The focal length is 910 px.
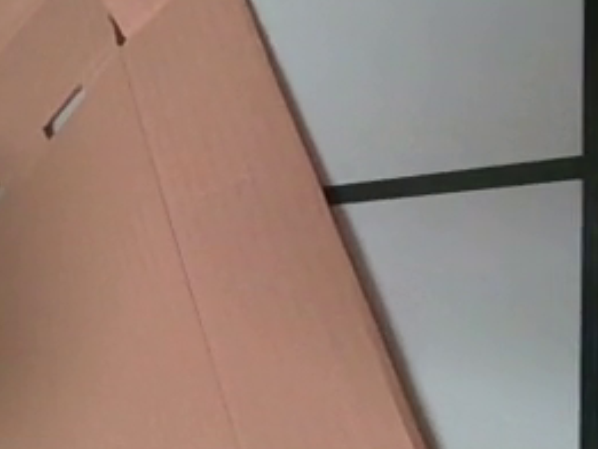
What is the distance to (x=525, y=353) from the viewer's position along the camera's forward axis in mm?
149

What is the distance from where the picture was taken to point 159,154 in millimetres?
220

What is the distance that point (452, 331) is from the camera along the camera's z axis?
0.159 meters

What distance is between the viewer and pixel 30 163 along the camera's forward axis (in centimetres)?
25.9

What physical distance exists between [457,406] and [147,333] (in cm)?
8.4

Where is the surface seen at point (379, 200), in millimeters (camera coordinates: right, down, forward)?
(15, -5, 174)

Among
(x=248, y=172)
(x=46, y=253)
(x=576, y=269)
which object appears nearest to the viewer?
(x=576, y=269)

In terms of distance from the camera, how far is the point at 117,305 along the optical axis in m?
0.221

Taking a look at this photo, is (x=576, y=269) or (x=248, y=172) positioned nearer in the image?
(x=576, y=269)

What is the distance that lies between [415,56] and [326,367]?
0.063m

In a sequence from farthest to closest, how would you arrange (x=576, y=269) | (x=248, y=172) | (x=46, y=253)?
(x=46, y=253) > (x=248, y=172) > (x=576, y=269)

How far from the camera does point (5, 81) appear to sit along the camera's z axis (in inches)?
10.87

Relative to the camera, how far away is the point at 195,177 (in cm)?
21.1

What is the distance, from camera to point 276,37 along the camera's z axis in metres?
0.201

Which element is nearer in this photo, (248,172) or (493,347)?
(493,347)

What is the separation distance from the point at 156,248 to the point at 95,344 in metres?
0.031

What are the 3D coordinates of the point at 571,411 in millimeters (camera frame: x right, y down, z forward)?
(43, 30, 142)

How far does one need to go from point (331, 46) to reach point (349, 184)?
1.21 inches

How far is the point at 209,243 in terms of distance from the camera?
0.668ft

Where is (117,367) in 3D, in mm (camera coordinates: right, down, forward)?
(-43, 34, 216)

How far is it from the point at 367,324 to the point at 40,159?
12.7cm

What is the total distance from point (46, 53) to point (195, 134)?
0.244 ft
